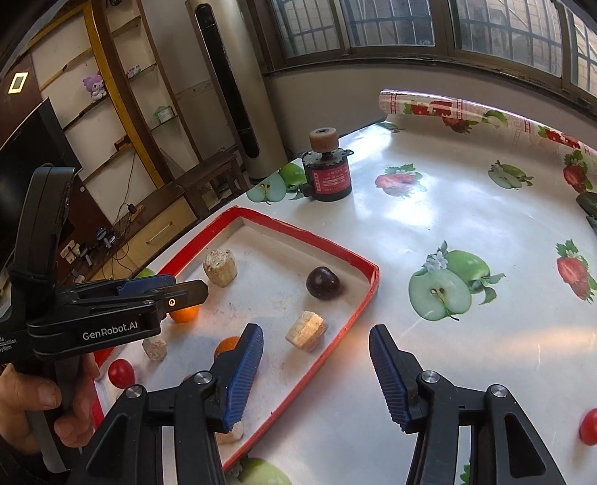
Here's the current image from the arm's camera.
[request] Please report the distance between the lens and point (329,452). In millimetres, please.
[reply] 123 millimetres
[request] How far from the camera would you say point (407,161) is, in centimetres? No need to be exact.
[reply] 35 centimetres
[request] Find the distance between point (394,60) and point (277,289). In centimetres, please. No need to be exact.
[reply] 135 centimetres
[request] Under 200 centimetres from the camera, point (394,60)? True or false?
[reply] true
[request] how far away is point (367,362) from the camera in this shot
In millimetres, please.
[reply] 165 millimetres
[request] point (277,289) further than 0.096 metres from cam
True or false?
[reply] true
